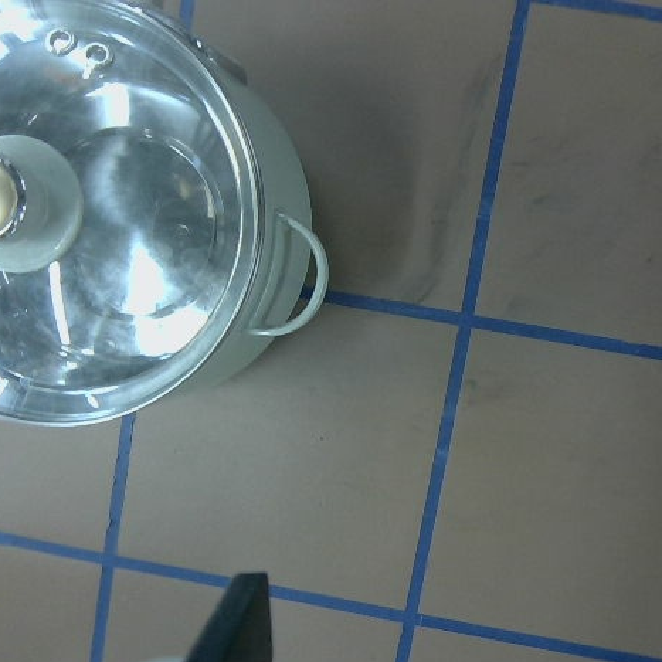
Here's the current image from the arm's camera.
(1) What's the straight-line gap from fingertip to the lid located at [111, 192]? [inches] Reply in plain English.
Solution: The gap is 12.8 inches.
